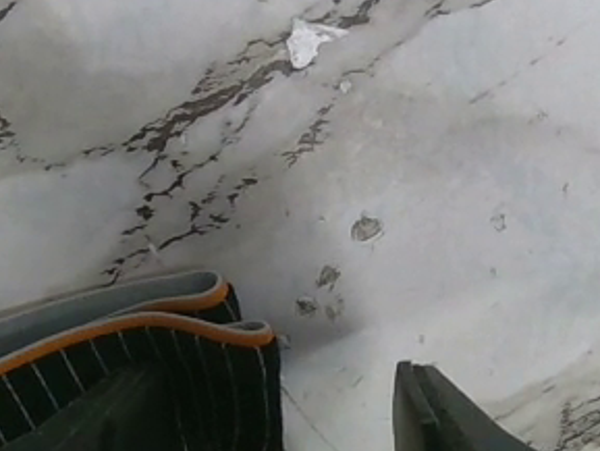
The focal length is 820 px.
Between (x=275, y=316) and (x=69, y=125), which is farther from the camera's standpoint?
(x=275, y=316)

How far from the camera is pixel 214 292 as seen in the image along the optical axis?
15.1 centimetres

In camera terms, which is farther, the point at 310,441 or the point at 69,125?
the point at 310,441

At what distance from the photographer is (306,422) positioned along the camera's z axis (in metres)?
0.17

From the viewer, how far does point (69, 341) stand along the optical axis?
0.14 meters

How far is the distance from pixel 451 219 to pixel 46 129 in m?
0.08

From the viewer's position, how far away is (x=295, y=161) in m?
0.15

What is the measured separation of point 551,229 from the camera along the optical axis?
0.555ft

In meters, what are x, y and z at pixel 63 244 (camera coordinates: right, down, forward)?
(-0.041, 0.003, 0.143)

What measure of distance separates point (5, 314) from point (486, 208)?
0.307 ft

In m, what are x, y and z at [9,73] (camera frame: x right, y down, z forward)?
(-0.046, -0.024, 0.130)

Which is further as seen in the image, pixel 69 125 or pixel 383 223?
pixel 383 223

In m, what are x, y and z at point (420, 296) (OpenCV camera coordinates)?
(0.025, 0.015, 0.167)

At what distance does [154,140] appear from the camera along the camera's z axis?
140 mm

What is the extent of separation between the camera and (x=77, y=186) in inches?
5.50

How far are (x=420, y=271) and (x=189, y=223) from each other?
4.8 centimetres

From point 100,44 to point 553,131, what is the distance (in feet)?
0.28

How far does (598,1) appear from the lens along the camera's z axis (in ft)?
0.50

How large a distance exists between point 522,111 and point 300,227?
0.158 ft

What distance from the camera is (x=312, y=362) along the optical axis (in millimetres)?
166

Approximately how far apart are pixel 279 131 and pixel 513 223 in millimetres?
54
